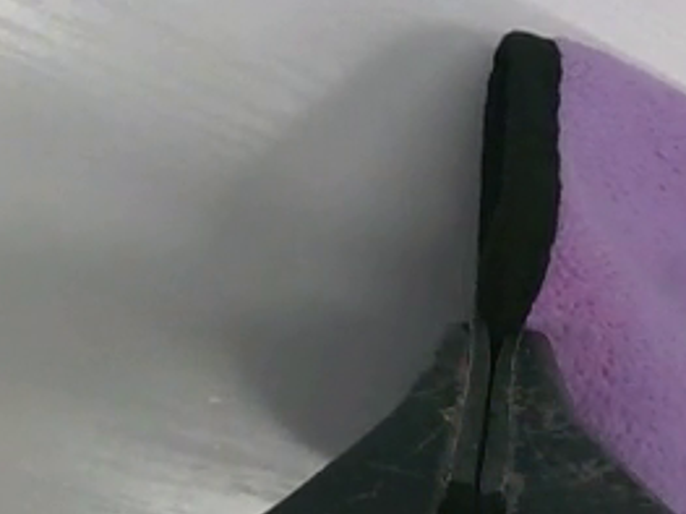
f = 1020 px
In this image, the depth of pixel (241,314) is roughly 8 in.
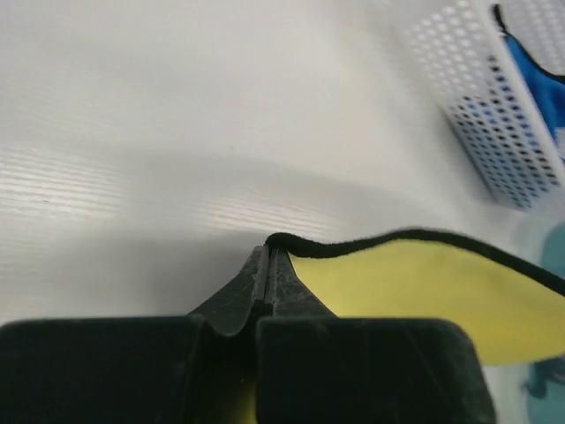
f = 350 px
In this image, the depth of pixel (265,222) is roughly 11 in.
